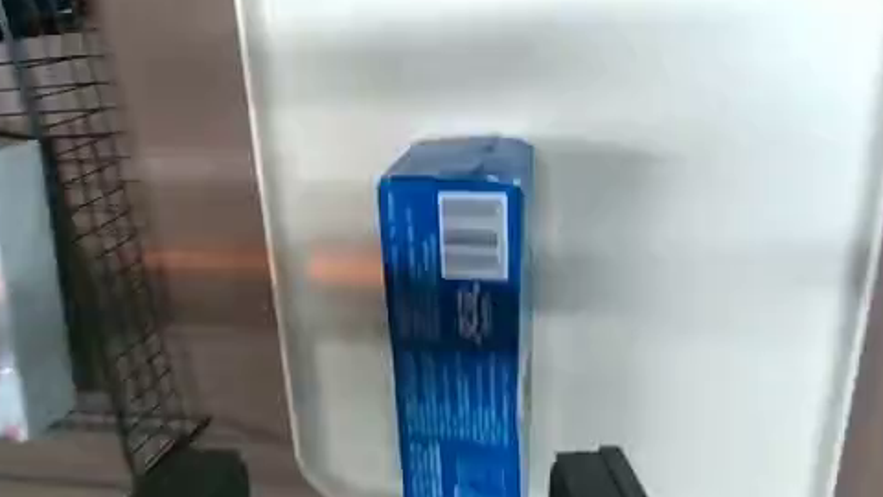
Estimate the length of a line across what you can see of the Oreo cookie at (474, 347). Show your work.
Physical size ≈ 5.2 cm
Edges: (391, 346), (522, 349)
Apparent size = √((522 - 391)² + (349 - 346)²) = 131 px
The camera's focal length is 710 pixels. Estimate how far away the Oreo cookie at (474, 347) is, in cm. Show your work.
Depth = focal length · physical size / apparent size = 710 · 5.2 / 131 = 28.2 cm
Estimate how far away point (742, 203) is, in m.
0.298
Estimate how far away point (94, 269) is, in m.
0.393
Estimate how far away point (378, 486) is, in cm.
39.8
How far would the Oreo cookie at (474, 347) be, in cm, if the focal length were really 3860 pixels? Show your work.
Depth = focal length · physical size / apparent size = 3860 · 5.2 / 131 = 153.2 cm
